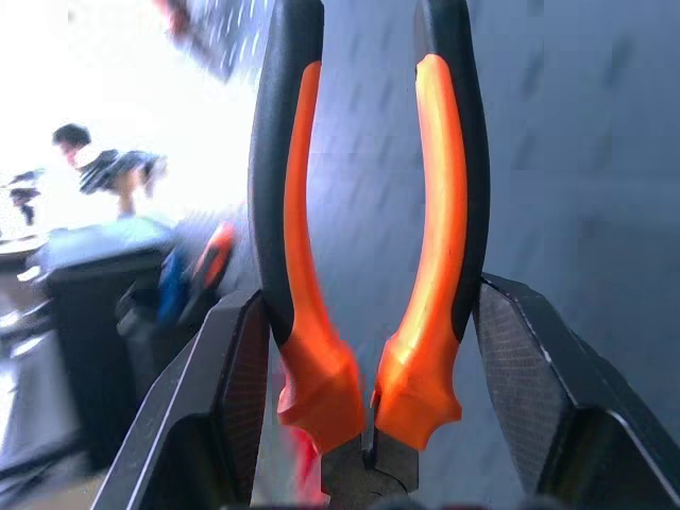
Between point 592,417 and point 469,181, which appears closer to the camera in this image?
point 592,417

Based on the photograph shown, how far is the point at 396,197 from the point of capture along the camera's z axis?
7.86 inches

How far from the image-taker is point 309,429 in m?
0.091

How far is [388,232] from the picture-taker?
207mm

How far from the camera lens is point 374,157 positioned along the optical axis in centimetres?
21.3

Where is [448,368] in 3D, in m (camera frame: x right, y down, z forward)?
(0.025, 0.024, 0.090)

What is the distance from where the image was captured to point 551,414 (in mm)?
65

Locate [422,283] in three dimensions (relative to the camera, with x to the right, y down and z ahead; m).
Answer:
(0.019, 0.006, 0.092)

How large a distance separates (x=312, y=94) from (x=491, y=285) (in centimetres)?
5.4

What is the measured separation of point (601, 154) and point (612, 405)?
0.088 metres

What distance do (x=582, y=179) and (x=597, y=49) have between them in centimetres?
3.8

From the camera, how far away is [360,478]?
93 millimetres

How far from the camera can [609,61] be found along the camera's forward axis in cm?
11.9

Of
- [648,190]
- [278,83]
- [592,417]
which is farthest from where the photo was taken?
[648,190]

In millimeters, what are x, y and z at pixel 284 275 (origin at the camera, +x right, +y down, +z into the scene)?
(-10, 4, 85)

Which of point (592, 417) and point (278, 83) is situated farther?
point (278, 83)

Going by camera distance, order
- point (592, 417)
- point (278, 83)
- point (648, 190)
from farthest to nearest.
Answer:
1. point (648, 190)
2. point (278, 83)
3. point (592, 417)

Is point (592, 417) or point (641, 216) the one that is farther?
point (641, 216)

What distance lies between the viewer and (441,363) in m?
0.088

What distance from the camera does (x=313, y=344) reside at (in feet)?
0.288

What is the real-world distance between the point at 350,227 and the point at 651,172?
5.72 inches

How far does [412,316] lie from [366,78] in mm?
163

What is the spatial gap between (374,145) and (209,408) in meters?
0.175
